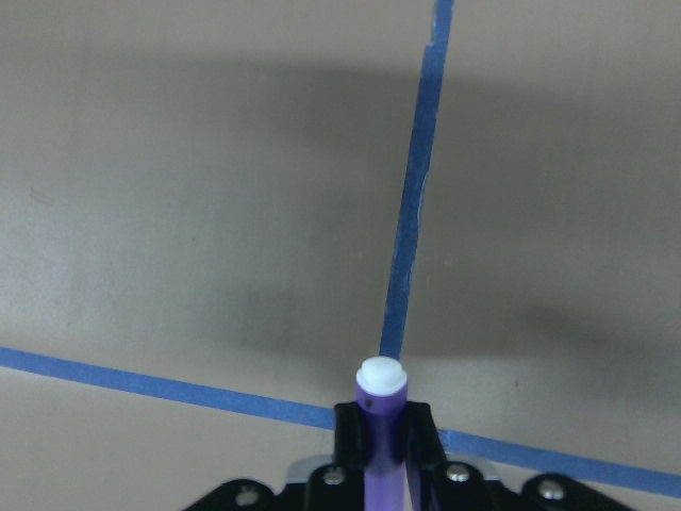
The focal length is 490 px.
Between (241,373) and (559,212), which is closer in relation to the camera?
(559,212)

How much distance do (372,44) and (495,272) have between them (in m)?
0.119

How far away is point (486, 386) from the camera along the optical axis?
0.735 feet

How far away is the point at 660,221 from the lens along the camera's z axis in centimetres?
21.3

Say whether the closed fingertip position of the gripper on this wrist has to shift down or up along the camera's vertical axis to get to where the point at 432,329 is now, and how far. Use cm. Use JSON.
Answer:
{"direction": "up", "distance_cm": 2.4}

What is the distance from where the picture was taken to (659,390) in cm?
21.4

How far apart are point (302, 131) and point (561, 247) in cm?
12.9

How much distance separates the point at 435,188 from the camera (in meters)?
0.225

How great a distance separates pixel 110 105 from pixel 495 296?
0.208 m

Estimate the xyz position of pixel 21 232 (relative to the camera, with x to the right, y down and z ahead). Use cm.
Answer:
(-16.5, -1.3, 25.3)

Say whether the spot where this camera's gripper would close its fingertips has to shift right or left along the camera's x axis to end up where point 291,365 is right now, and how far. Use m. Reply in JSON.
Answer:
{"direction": "left", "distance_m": 0.037}

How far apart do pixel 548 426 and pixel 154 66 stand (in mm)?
251

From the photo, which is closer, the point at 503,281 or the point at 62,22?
the point at 503,281

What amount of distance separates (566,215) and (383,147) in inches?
3.42

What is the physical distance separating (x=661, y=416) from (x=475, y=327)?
3.46 inches

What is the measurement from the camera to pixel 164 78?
0.241m

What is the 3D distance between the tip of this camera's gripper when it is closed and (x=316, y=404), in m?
0.079

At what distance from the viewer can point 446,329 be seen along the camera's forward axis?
0.741 feet

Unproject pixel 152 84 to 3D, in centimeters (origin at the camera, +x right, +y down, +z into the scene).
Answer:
(-9.3, -8.5, 24.2)

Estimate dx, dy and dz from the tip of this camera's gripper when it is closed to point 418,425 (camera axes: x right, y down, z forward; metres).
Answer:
(0.009, -0.010, -0.020)

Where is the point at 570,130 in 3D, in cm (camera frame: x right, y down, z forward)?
(10.0, -5.6, 21.7)

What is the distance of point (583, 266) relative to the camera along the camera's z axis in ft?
0.714

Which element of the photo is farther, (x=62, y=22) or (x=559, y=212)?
(x=62, y=22)

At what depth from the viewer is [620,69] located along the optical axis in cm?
21.4

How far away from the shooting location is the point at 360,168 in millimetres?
230
